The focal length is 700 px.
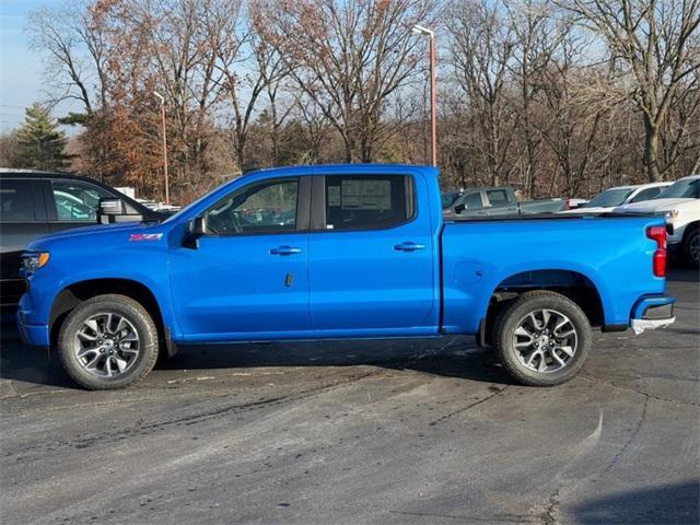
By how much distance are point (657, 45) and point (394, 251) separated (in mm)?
26689

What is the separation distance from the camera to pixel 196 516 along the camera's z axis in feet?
12.0

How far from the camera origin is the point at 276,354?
23.5 ft

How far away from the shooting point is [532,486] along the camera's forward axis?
3.98 m

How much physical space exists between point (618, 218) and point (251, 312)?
10.6 ft

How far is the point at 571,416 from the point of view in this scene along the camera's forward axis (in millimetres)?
5152

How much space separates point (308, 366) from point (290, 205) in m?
1.69

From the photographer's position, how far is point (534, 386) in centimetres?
588

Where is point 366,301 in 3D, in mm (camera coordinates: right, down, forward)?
(141, 322, 5777)

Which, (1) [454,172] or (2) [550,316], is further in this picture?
(1) [454,172]

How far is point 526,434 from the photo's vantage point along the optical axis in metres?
4.79

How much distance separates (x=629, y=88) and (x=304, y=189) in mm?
24548

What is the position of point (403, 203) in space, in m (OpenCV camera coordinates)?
(0.45, -0.50, 5.91)

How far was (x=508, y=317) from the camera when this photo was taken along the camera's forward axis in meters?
5.84

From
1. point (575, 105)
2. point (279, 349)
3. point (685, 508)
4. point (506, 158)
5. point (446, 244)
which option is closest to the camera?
point (685, 508)

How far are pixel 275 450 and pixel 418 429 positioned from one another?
1.04m

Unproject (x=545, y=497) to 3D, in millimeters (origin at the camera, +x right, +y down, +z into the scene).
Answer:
(1078, 1296, 3844)

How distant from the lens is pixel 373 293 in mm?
5773

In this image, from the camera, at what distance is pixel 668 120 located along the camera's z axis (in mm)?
31578

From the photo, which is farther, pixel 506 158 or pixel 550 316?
pixel 506 158

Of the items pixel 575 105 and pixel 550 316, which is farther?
pixel 575 105

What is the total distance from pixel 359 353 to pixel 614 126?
1033 inches

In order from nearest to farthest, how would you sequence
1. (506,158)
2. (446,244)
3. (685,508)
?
(685,508) < (446,244) < (506,158)
